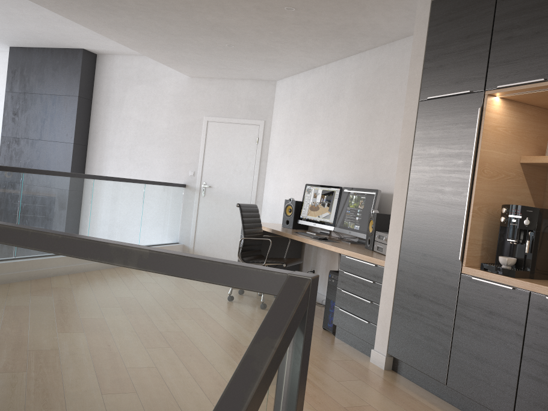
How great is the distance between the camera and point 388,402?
3.13m

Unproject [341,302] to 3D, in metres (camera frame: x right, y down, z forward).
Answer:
(0.56, 0.80, 4.35)

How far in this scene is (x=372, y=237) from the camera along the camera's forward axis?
459 cm

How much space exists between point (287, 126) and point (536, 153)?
4109mm

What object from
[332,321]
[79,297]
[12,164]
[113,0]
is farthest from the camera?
[12,164]

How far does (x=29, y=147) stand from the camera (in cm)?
873

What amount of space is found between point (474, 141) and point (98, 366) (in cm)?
259

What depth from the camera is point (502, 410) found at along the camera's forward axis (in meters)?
2.80

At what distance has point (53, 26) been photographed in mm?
7243

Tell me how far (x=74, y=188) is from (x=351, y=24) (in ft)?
11.2

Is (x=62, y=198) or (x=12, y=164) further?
(x=12, y=164)

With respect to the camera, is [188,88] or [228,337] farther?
[188,88]

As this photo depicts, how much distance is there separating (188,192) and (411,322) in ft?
16.7

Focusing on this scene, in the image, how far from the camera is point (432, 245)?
11.2 feet

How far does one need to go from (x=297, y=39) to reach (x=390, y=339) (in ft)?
10.3

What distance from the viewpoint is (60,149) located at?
851cm

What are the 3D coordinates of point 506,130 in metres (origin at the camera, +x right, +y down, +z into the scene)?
(1.40, -0.45, 3.20)

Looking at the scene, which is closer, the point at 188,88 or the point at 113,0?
the point at 113,0

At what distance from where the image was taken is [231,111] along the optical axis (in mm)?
7801

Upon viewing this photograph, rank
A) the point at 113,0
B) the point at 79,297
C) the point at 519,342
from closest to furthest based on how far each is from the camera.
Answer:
the point at 79,297
the point at 519,342
the point at 113,0

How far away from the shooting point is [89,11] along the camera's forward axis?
5.31 m

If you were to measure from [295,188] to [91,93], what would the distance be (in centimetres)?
407

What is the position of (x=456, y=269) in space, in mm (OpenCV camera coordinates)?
(1107, 387, 3208)
